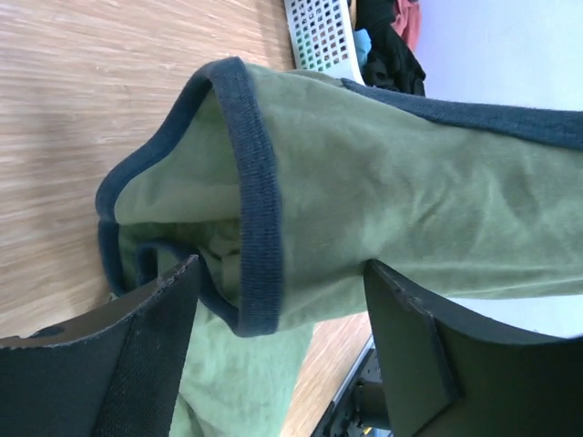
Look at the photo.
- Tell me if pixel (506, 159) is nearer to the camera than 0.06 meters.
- nope
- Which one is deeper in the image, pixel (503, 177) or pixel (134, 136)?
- pixel (134, 136)
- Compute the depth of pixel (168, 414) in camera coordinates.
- 0.102 meters
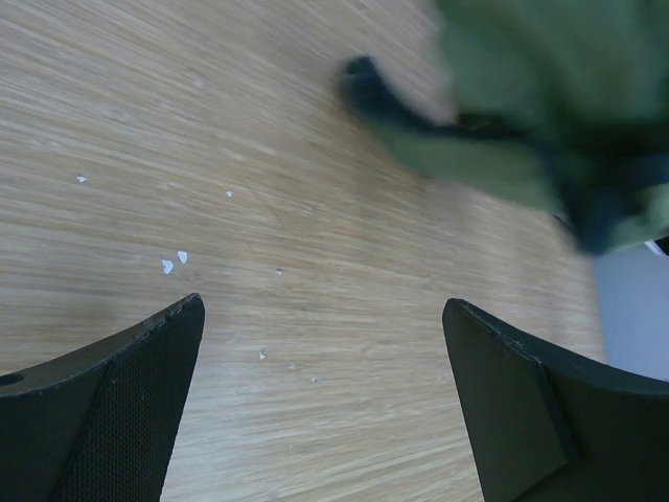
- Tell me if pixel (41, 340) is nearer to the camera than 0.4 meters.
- yep
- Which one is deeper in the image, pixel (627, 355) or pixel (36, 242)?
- pixel (627, 355)
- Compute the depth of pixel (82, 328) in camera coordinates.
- 0.191 meters
